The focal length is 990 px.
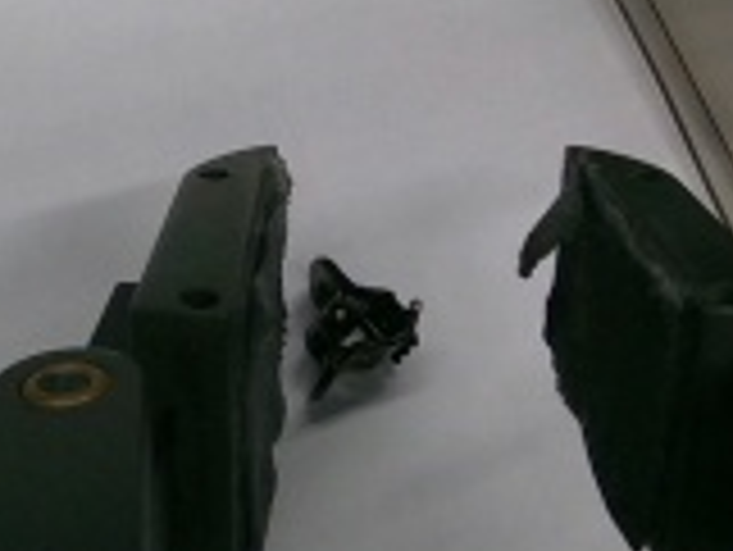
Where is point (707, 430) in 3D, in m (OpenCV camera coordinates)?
(0.025, 0.011, 0.075)

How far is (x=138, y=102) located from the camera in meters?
0.123

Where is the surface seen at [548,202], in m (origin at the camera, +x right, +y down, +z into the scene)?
(0.026, -0.011, 0.141)

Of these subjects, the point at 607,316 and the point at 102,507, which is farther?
the point at 607,316

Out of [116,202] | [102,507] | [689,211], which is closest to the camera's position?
[102,507]

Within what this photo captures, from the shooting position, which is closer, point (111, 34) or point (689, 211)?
point (689, 211)

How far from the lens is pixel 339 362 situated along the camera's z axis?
113 millimetres

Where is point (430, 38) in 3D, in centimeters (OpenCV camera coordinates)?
(0.9, -3.5, 14.4)

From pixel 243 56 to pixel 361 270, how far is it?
3.3 cm

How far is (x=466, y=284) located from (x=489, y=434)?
20mm

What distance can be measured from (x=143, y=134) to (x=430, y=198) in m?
0.039

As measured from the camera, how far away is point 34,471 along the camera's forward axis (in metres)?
0.061

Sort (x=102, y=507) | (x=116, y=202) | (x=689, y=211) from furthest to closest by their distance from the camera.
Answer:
1. (x=116, y=202)
2. (x=689, y=211)
3. (x=102, y=507)

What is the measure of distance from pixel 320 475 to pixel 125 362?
4.7 centimetres

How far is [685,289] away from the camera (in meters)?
0.074

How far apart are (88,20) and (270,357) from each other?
0.203ft

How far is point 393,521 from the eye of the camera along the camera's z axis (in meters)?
0.115

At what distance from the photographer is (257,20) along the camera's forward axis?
13.5cm

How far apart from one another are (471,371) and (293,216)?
0.030 metres

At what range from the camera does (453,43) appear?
145 mm

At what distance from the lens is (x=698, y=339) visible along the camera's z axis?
0.238 ft

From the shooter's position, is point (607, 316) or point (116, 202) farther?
point (116, 202)

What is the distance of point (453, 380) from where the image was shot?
0.409 feet
